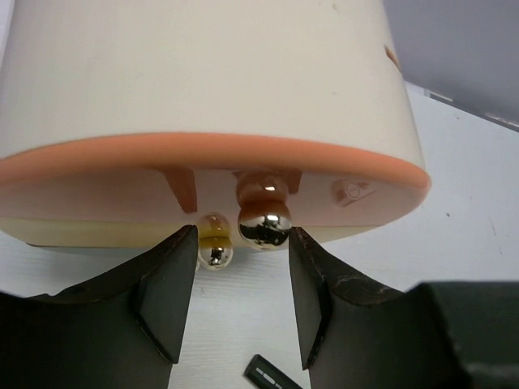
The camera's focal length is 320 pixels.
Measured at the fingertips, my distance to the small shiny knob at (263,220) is 2.4 centimeters.
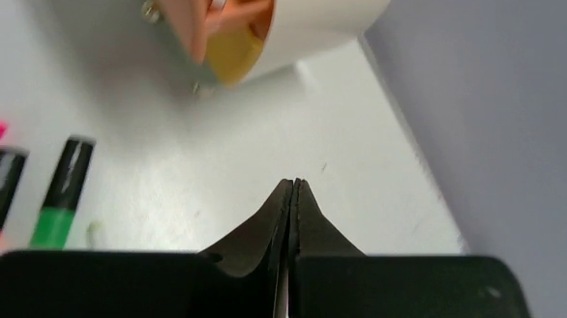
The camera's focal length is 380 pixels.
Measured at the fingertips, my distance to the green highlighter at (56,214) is 28.8 centimeters.
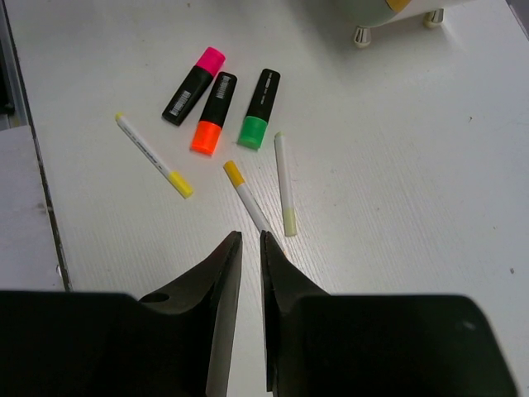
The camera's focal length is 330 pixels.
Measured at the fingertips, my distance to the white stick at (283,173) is 23.3 centimeters.
